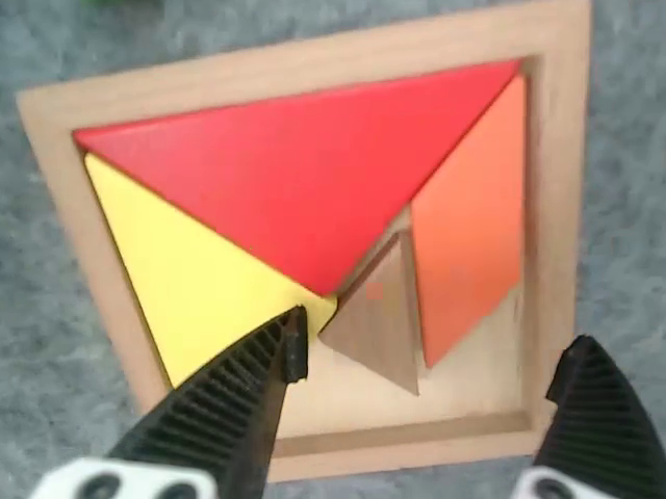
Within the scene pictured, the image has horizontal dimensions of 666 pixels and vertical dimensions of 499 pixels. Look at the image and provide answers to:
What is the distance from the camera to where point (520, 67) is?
0.349 feet

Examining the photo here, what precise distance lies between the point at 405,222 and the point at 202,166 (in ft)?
0.173

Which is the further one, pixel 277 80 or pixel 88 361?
pixel 88 361

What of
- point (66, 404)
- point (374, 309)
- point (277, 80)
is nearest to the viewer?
point (277, 80)

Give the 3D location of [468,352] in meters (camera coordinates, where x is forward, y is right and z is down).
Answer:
(0.142, 0.042, 0.033)

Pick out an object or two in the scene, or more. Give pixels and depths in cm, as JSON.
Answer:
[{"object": "square wooden tray", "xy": [558, 208], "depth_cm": 11.7}, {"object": "small brown triangle", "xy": [379, 327], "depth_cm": 13.1}, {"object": "large red triangle", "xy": [302, 166], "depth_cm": 11.3}, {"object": "yellow triangle", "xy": [199, 291], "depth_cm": 12.9}]

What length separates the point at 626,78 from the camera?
0.368 feet

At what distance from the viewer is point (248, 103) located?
0.354 feet

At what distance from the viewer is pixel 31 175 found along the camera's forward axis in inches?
4.91

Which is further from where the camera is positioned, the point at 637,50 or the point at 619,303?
the point at 619,303

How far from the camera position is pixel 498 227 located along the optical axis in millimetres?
120

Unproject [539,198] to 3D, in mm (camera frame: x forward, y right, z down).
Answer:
(116, 52, -11)

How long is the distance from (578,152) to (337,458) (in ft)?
0.366

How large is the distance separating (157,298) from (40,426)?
0.072 m

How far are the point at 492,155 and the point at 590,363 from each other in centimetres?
5.1

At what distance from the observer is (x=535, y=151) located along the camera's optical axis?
11.3 centimetres

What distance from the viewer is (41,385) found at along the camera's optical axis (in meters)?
0.151

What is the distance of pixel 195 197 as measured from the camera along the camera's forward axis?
0.382 feet
